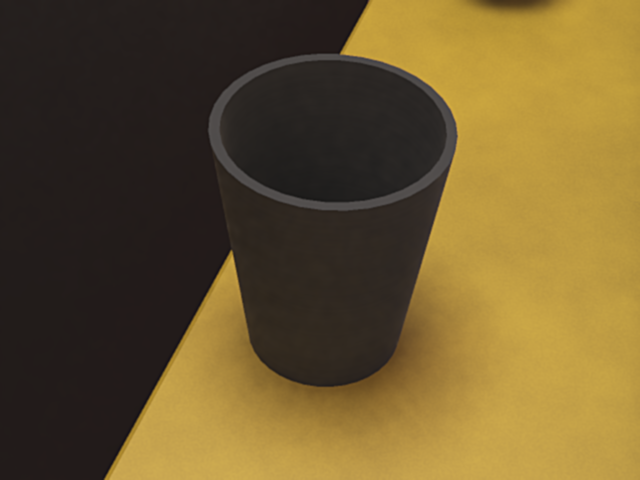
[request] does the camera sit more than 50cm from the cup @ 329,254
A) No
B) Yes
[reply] A
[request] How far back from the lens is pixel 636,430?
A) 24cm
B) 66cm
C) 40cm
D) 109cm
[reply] C
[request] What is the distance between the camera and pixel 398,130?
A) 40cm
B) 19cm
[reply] A
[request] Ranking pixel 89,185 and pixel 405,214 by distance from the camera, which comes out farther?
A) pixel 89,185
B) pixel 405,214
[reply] A
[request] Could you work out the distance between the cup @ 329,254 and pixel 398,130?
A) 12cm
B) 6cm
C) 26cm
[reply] B
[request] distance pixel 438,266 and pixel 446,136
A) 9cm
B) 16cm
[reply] A
